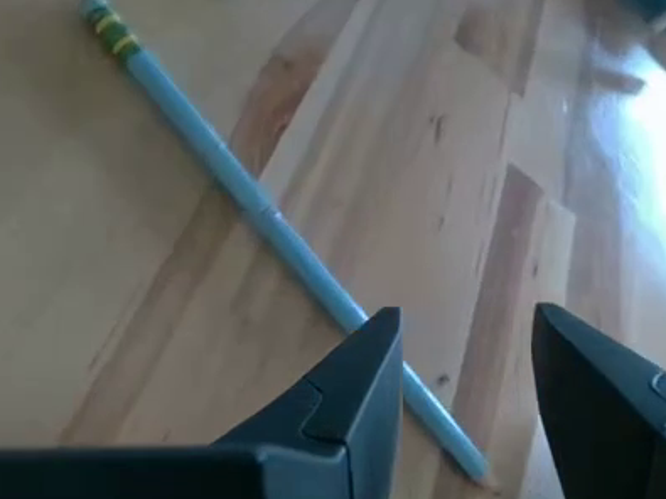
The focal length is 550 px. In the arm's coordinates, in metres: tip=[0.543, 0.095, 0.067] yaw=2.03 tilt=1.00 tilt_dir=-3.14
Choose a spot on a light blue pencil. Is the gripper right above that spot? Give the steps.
Light blue pencil: at (250, 199)
Where the gripper would land: (326, 384)
Gap right in the picture ≈ -0.031 m
Gap up in the picture ≈ 0.046 m
Picture right, in the arm's axes = (cos(yaw), sin(yaw)) = (cos(2.03), sin(2.03)) = (-0.443, 0.896)
Picture up, in the arm's axes = (-sin(yaw), cos(yaw)) = (-0.896, -0.443)
Move = gap right × picture right + gap up × picture up = -0.031 × (-0.443, 0.896) + 0.046 × (-0.896, -0.443) = (-0.027, -0.048) m
Goal = tip + move = (0.543, 0.095) + (-0.027, -0.048) = (0.516, 0.047) m
Distance to move = √((-0.027)² + (-0.048)²) = 0.055 m
Lined up (within 0.02 m)? 0.055 ≥ 0.02, so no
